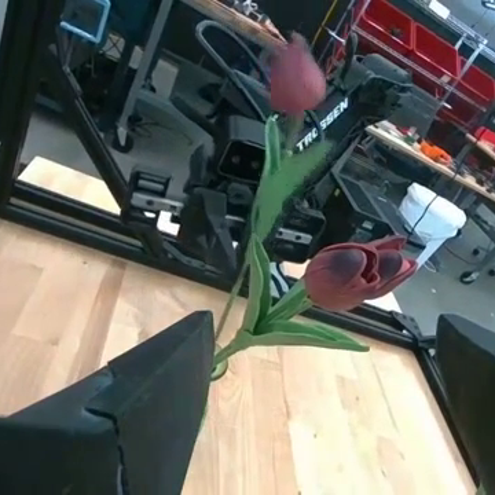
Query: How far must I translate sideways so my jaws align with the red tulips located at (358, 272)?
A. left 2.6 centimetres
B. right 2.6 centimetres
Result: B
Query: Project the fingertip-to-red tulips located at (358, 272) vector onto the approach axis: how long is it?
A. 1.8 centimetres
B. 10.7 centimetres
C. 5.9 centimetres
D. 3.3 centimetres
Result: B
